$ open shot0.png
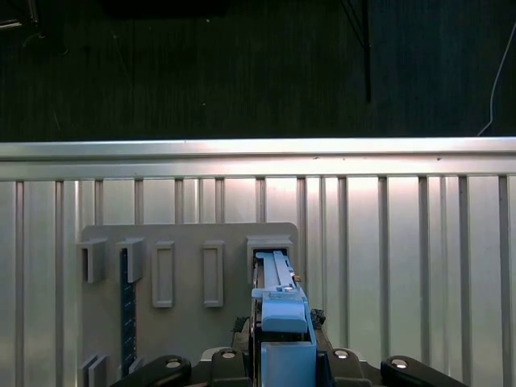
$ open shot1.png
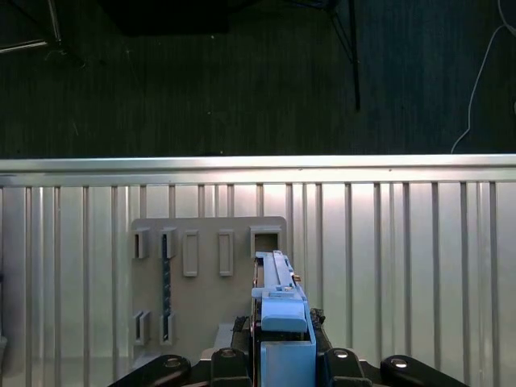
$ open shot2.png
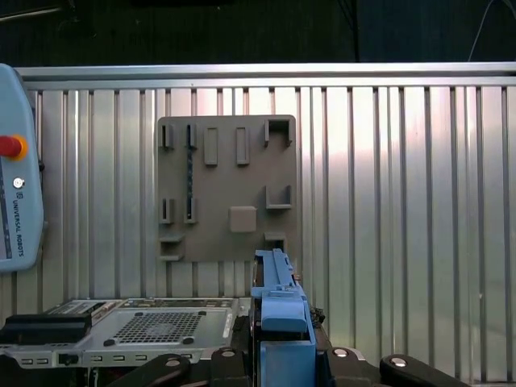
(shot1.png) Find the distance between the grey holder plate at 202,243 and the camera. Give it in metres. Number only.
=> 0.421
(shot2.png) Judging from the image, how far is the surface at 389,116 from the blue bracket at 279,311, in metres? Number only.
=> 0.444
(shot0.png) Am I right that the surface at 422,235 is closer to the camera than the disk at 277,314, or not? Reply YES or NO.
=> NO.
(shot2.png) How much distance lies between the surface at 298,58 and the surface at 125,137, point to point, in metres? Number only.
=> 1.031
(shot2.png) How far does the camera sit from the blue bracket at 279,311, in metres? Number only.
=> 0.124
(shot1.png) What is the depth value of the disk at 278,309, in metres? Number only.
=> 0.128
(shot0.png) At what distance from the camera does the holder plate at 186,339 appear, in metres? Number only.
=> 0.298
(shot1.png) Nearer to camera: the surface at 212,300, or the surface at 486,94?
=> surface at 212,300
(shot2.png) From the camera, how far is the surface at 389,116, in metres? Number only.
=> 0.487
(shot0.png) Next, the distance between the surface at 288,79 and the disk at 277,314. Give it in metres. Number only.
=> 1.123
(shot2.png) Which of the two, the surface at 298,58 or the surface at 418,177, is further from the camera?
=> surface at 298,58
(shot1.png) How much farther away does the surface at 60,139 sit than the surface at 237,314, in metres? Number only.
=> 0.842
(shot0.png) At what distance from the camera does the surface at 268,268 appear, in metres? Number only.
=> 0.211
